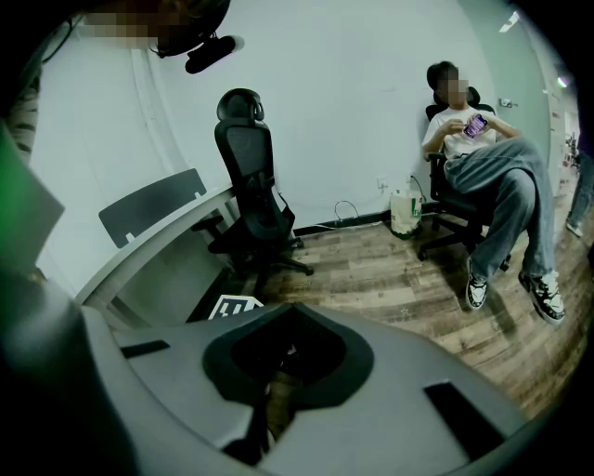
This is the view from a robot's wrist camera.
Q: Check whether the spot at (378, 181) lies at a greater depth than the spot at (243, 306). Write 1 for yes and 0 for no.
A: 1
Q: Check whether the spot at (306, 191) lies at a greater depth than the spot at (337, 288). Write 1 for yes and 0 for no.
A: 1
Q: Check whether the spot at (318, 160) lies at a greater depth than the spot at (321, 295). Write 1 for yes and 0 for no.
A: 1
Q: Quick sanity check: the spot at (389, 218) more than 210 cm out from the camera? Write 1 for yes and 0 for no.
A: 0
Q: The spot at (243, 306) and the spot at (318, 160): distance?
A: 111.7 cm
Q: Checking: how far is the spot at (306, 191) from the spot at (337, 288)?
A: 81.9 cm
